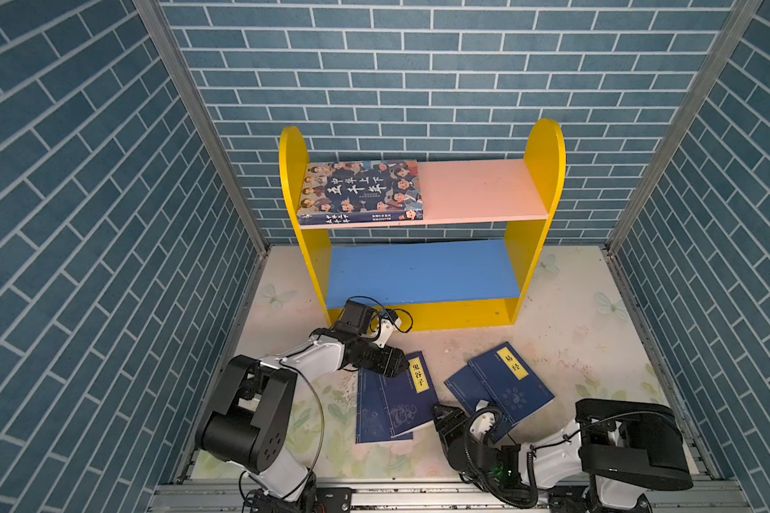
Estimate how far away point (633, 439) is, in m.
0.478
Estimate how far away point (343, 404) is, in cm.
90.1
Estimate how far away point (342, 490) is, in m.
0.770
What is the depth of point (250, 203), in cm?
114.1
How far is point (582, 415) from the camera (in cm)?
51.3
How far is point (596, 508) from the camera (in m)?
0.646
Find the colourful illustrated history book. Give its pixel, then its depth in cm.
(358, 190), 73.6 cm
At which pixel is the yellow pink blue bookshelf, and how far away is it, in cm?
(465, 263), 102.8 cm
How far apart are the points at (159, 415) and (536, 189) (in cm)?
94.7
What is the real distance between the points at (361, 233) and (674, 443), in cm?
102.6
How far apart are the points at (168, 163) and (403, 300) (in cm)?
62.0
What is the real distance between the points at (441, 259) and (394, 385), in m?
0.361
